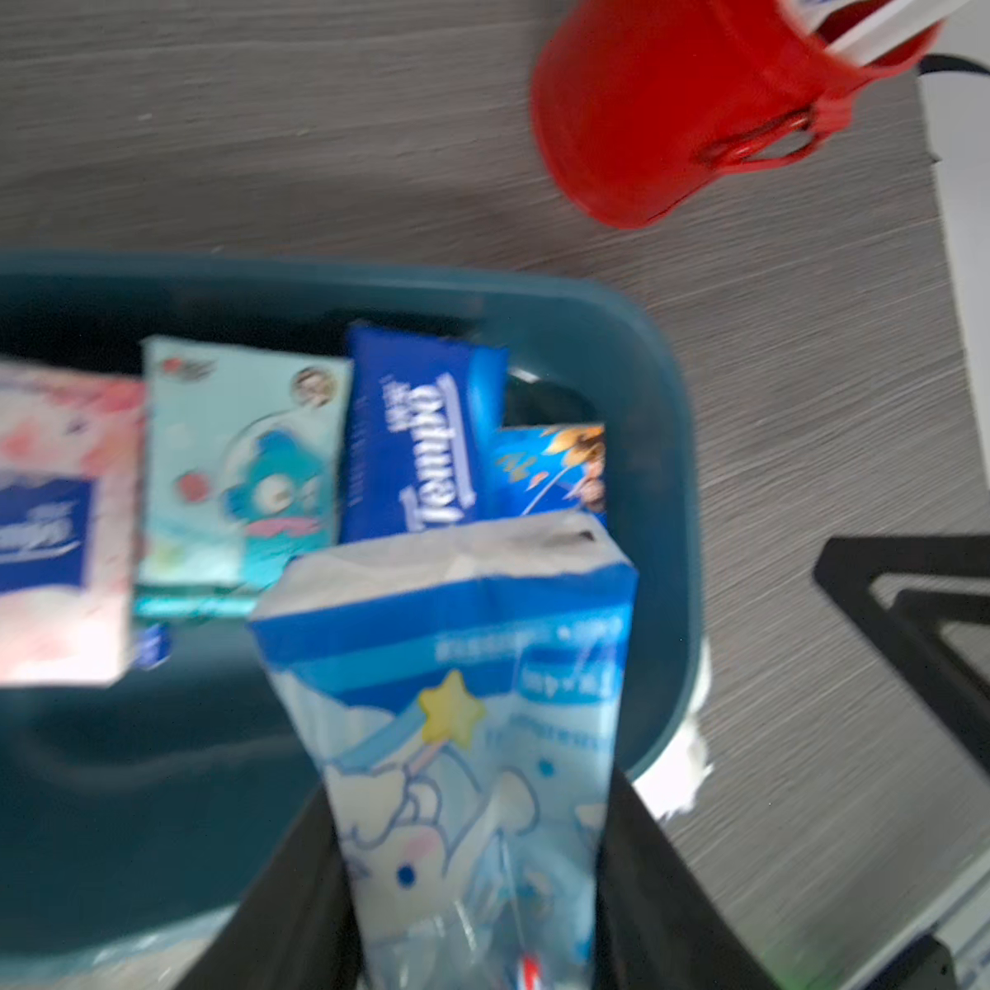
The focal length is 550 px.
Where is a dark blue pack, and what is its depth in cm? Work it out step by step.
Pixel: (429, 383)
Opposite edges: (347, 432), (495, 437)
Apparent size = √((495 − 347)² + (437 − 432)²) = 148 px
Real size ≈ 4.6 cm
Depth = focal length × real size / apparent size = 550 × 4.6 / 148 = 17.1 cm
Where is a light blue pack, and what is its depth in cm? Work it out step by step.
Pixel: (242, 407)
Opposite edges: (239, 613), (247, 348)
Apparent size = √((247 − 239)² + (613 − 348)²) = 265 px
Real size ≈ 6.7 cm
Depth = focal length × real size / apparent size = 550 × 6.7 / 265 = 13.9 cm
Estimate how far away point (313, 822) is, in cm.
7.6
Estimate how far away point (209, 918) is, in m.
0.145
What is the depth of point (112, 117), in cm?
19.1
